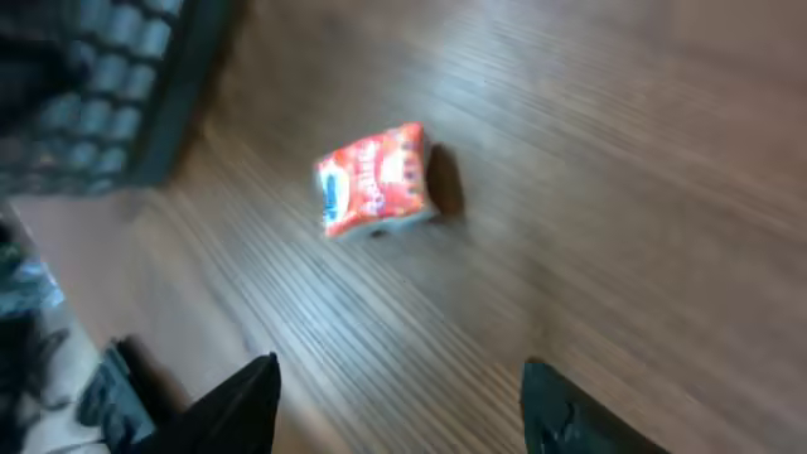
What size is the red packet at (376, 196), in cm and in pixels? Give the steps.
Actual size ≈ 5.2 cm
Endpoints: (369, 138), (381, 229)
Size in pixels = √((381 - 369)² + (229 - 138)²) = 92 px
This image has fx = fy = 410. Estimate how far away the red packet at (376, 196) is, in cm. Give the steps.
Depth = focal length × actual size / size in pixels = 410 × 5.2 / 92 = 23.2 cm
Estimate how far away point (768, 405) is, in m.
0.168
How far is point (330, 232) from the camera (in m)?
0.237
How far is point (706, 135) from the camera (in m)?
0.184
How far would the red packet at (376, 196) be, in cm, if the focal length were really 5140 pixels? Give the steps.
Depth = focal length × actual size / size in pixels = 5140 × 5.2 / 92 = 290.5 cm
